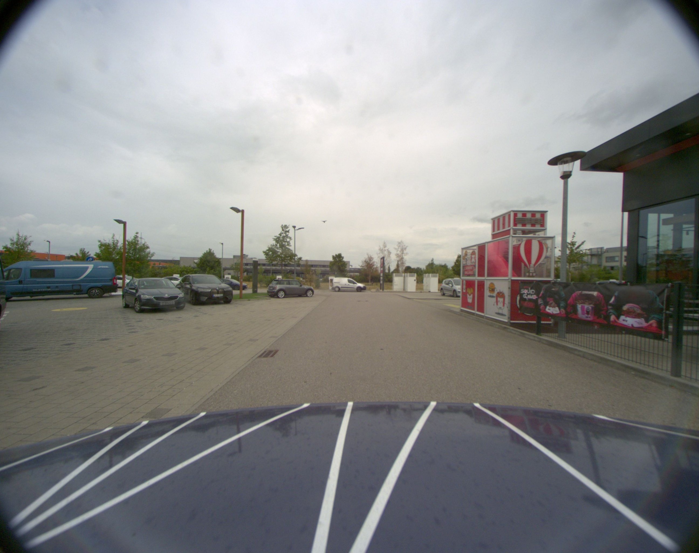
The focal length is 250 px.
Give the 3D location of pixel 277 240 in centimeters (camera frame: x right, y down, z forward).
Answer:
(-632, -332, 2110)

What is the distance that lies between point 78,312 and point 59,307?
383 centimetres

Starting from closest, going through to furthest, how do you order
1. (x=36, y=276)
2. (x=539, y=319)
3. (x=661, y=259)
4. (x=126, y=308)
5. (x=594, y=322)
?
(x=594, y=322) → (x=539, y=319) → (x=126, y=308) → (x=36, y=276) → (x=661, y=259)

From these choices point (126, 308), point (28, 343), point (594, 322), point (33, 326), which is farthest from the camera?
point (126, 308)

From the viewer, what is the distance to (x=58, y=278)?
15.4 meters

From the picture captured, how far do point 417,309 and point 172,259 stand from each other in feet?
195

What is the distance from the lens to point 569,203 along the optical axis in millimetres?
5278

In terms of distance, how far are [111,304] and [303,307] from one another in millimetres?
10874

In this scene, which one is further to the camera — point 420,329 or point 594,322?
point 420,329

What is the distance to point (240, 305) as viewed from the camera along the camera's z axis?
14535 millimetres

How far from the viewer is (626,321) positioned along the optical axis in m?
3.80

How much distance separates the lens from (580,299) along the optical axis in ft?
15.2

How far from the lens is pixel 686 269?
2111 centimetres

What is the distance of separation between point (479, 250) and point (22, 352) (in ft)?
40.4

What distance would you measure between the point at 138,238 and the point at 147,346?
21.4 m

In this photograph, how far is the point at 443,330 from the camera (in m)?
7.53

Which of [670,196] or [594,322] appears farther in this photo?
[670,196]

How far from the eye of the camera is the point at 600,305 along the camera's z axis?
426cm

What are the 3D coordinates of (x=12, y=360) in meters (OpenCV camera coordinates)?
(-6.81, 1.63, 4.93)

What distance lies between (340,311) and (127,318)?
28.1 feet

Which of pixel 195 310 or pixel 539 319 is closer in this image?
pixel 539 319

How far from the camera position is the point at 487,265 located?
8.38 metres

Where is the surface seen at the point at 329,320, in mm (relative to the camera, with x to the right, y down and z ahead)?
(-812, 1593, 9568)
